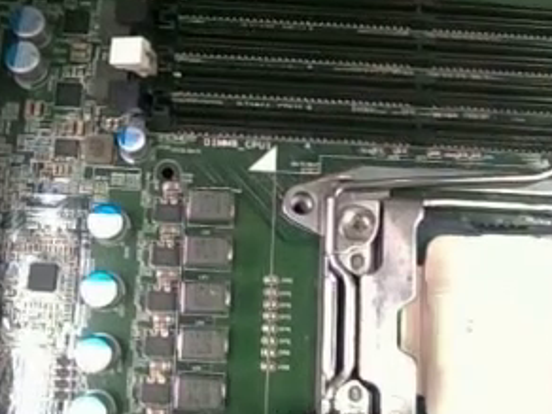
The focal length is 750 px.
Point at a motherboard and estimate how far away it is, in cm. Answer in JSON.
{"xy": [93, 167], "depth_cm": 18.0}
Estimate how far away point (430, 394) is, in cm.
16.5
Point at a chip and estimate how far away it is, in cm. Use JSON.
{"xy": [210, 205], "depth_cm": 17.2}
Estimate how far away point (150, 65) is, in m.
0.173
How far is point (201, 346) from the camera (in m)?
0.165
